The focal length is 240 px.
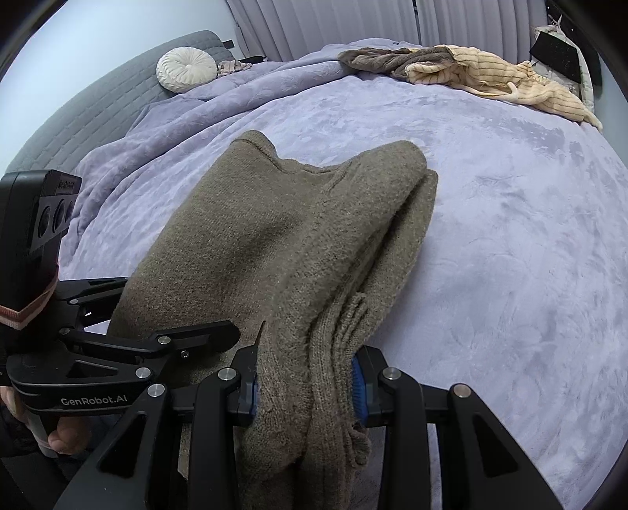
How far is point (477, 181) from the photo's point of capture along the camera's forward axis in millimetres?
210

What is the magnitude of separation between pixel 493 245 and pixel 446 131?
0.720 ft

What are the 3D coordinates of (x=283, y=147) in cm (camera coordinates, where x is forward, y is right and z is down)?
(34.2, -3.7, -19.0)

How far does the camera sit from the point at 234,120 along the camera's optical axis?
1.658 feet

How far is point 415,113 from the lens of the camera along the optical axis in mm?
313

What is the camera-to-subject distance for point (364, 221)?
0.114m

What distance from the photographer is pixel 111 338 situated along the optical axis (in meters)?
0.087

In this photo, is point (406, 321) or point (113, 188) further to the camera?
point (113, 188)

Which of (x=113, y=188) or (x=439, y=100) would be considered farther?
(x=113, y=188)

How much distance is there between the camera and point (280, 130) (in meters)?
0.386

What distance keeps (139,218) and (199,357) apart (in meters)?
0.367

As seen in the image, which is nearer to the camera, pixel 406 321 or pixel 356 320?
pixel 356 320

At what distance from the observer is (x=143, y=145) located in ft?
1.537

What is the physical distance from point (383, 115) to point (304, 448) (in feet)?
1.429

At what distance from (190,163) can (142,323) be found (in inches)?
16.17

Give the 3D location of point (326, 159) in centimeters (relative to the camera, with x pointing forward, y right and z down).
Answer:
(29.1, 2.4, -14.2)

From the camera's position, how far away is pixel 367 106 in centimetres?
36.6

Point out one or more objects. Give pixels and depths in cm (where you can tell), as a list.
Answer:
- lavender blanket [510,255]: 15.2 cm
- grey headboard [98,110]
- round white cushion [186,68]
- olive-brown knitted sweater [294,243]
